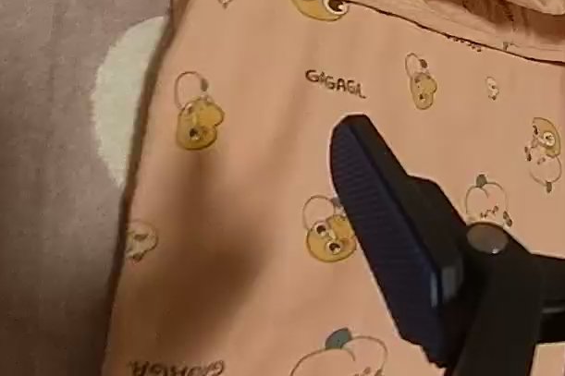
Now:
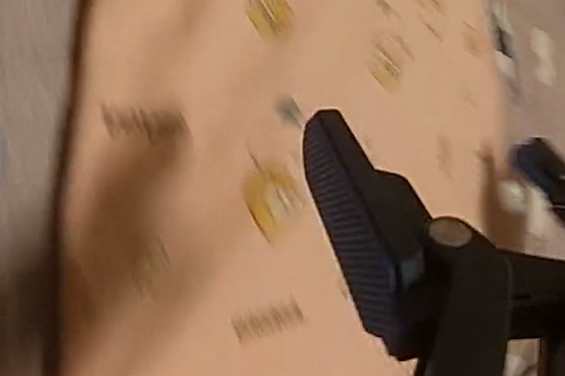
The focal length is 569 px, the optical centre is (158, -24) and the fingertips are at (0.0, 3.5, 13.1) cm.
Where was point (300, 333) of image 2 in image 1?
out of view
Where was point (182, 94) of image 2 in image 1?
[219, 342]
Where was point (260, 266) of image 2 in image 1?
out of view
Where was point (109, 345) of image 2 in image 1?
out of view
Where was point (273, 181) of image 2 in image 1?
out of view
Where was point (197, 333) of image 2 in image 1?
out of view
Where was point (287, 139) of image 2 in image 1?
[334, 370]
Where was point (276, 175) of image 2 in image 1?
out of view
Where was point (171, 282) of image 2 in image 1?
out of view
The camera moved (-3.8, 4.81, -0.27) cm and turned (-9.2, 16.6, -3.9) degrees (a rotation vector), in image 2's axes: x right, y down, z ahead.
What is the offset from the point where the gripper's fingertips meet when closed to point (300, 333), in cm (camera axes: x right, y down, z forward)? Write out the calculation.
Same point in image 1: out of view, so can't triangulate
Depth by eye ≈ 16.1 cm
Right of the camera ≈ 4.8 cm
Down from the camera ≈ 12.1 cm
Offset = (right, down, depth) - fingertips = (4.8, 12.1, 16.1) - (0.0, 3.5, 13.1) = (4.8, 8.6, 3.0) cm
Is that point where the fingertips would close? no
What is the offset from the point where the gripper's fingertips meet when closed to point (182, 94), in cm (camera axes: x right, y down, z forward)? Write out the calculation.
Same point in image 1: (219, 342)
Lens distortion: large, but it has little effect on this depth
With the camera's turn undone = (219, 342) rotated by (9.2, -16.6, 3.9) degrees = (34, 226)
Disparity in x = 34 - 182 = -148 px
Pixels from centre = 34 - 158 = -124 px
Depth = (focal length · move right - pixels from centre · move ahead) / disparity = (569 · (-3.8) - (-124) · (-0.27)) / (-148) = (-2162.2 - 33.48) / (-148) = -2195.68 / (-148) = 14.8 cm
Right of the camera = (x - centre x) · depth / focal length = (182 - 158) · 14.8 / 569 = 0.6 cm
Down from the camera = (y - centre y) · depth / focal length = (94 - (-24)) · 14.8 / 569 = 3.1 cm
Offset = (right, down, depth) - fingertips = (0.6, 3.1, 14.8) - (0.0, 3.5, 13.1) = (0.6, -0.4, 1.7) cm
Is that point where the fingertips would close? no
